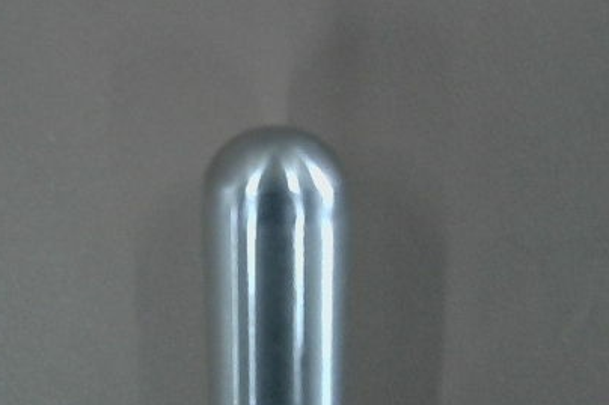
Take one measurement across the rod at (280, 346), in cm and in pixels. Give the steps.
Actual size: about 2.7 cm
Edge pixels: (211, 346), (341, 346)
Size in pixels = 341 - 211 = 130 px
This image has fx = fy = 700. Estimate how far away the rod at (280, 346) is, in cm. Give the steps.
Depth = focal length * actual size / size in pixels = 700 * 2.7 / 130 = 14.5 cm
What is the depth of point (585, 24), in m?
0.128
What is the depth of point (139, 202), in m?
0.143
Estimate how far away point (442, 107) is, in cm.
13.4
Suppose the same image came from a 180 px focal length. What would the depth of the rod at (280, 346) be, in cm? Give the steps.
Depth = focal length * actual size / size in pixels = 180 * 2.7 / 130 = 3.7 cm
